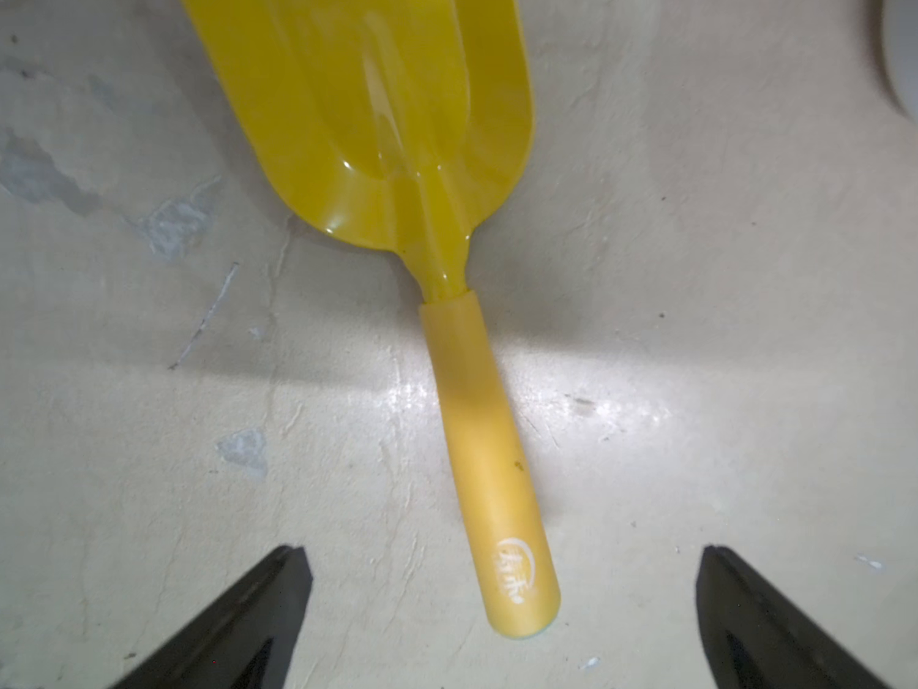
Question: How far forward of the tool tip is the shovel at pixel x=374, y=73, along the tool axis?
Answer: 5.1 centimetres

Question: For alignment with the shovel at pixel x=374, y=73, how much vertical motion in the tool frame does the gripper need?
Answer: Up: 9.6 centimetres

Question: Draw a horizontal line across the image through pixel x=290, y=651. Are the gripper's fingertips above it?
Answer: Yes

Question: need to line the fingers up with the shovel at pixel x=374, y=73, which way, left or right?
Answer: Left

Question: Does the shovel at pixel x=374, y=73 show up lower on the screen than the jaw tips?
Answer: No

